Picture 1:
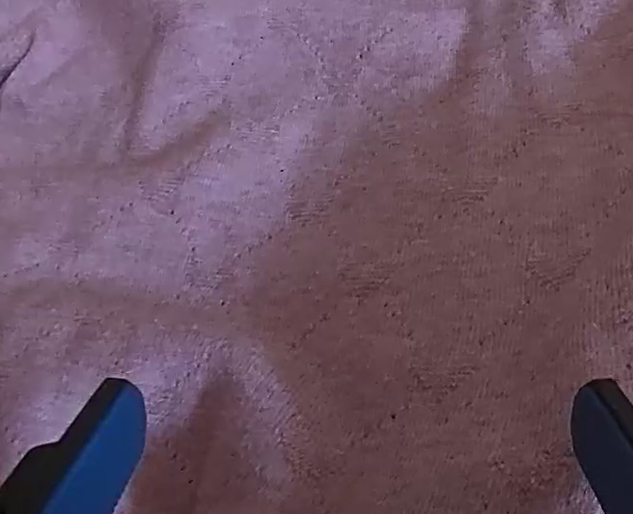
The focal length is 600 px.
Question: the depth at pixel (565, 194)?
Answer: Approximately 18.5 centimeters.

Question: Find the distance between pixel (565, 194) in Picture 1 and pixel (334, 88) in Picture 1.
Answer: Approximately 11.5 centimeters.

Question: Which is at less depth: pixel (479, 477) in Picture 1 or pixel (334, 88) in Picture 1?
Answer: Pixel (479, 477) in Picture 1.

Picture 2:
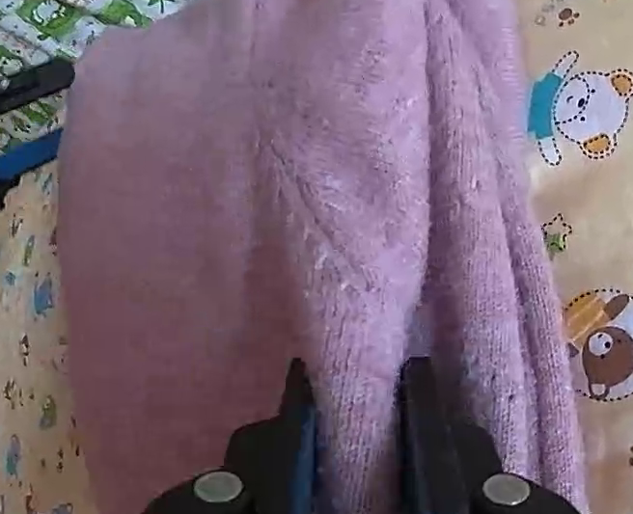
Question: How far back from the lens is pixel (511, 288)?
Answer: Approximately 12.5 centimeters.

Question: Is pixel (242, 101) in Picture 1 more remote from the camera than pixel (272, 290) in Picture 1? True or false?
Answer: True.

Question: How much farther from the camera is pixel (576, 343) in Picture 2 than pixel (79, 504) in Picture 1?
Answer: 6.4 centimeters.

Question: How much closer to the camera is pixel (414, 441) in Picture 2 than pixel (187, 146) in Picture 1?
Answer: 15.3 centimeters.

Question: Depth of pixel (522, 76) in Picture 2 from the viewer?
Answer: Approximately 16.4 centimeters.

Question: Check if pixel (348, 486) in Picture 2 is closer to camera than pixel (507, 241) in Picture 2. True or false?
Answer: True.

